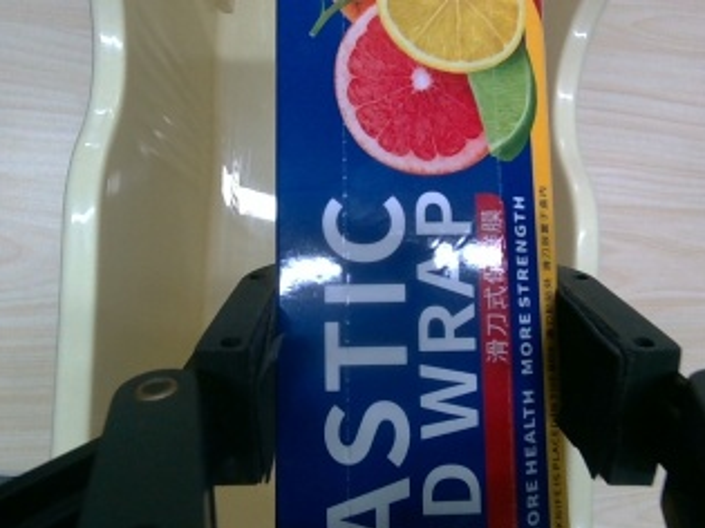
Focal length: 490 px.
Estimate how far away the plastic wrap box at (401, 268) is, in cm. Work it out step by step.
Actual size: about 5.1 cm
Opposite edges: (278, 268), (556, 268)
Size in pixels = 556 - 278 = 278 px
Distance = focal length * actual size / size in pixels = 490 * 5.1 / 278 = 9.0 cm
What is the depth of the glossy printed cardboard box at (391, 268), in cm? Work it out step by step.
Actual size: about 5.1 cm
Opposite edges: (278, 268), (556, 268)
Size in pixels = 556 - 278 = 278 px
Distance = focal length * actual size / size in pixels = 490 * 5.1 / 278 = 9.0 cm
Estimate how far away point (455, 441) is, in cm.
8.4
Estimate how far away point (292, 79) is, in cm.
9.1
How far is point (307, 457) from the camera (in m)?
0.083
